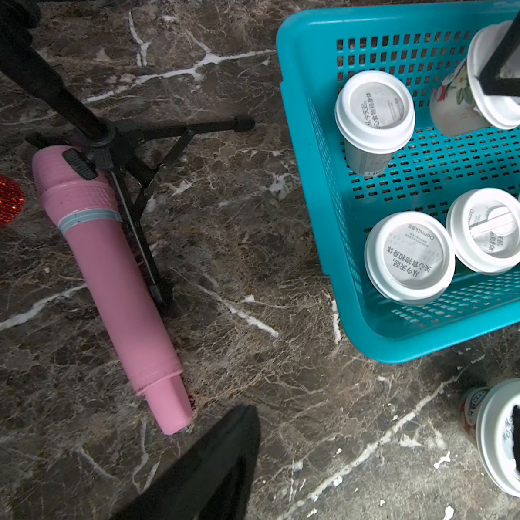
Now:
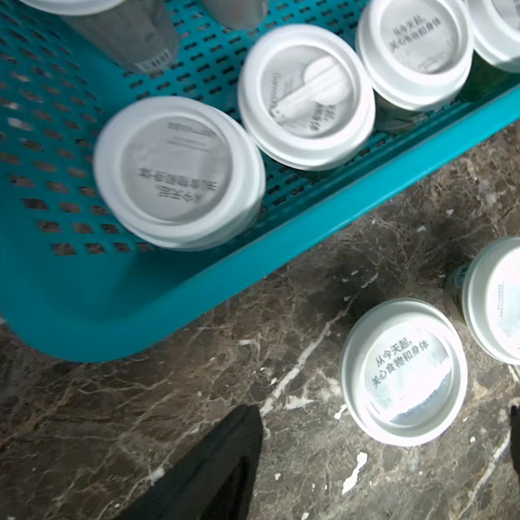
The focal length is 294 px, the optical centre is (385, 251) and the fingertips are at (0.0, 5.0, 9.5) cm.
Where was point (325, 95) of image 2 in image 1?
[499, 229]
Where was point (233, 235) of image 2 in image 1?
[428, 303]
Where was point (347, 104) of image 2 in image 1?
[511, 238]
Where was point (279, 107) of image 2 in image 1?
[471, 230]
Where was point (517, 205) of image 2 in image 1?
out of view
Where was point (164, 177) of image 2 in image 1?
[398, 255]
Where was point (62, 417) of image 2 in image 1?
[249, 394]
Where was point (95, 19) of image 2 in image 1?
[373, 154]
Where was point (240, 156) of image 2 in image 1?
[450, 256]
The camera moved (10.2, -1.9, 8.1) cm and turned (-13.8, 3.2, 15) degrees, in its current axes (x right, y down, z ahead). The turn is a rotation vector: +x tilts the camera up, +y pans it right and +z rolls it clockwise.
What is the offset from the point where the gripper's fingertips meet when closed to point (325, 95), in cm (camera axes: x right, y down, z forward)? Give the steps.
Match in image 1: (499, 229)
Lens distortion: small
Without the rotation = (499, 229) rotated by (13.8, -3.2, -15) degrees = (467, 128)
Parallax in x = 467 - 325 = 142 px
Pixels from centre = 467 - 385 = 82 px
Depth = (focal length * move right - pixels from centre * move ahead) / parallax = (294 * 10.2 - 82 * 8.1) / 142 = (2998.8 - 664.2) / 142 = 2334.6 / 142 = 16.4 cm
Right of the camera ≈ -3.3 cm
Down from the camera ≈ -8.2 cm
From the fingertips = (right, down, depth) - fingertips = (-3.3, -8.2, 16.4) - (0.0, 5.0, 9.5) = (-3.3, -13.2, 6.9) cm
Between the fingers? no
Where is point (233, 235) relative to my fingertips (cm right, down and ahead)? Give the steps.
Match in image 1: (428, 303)
Lens distortion: small
Without the rotation = (428, 303) rotated by (13.8, -3.2, -15) degrees = (414, 222)
Parallax in x = 414 - 233 = 181 px
Pixels from centre = 414 - 385 = 29 px
Depth = (focal length * move right - pixels from centre * move ahead) / parallax = (294 * 10.2 - 29 * 8.1) / 181 = (2998.8 - 234.9) / 181 = 2763.9 / 181 = 15.3 cm
Right of the camera = (x - centre x) * depth / focal length = (233 - 385) * 15.3 / 294 = -7.9 cm
Down from the camera = (y - centre y) * depth / focal length = (235 - 251) * 15.3 / 294 = -0.8 cm
From the fingertips = (right, down, depth) - fingertips = (-7.9, -0.8, 15.3) - (0.0, 5.0, 9.5) = (-7.9, -5.8, 5.8) cm
Between the fingers? no
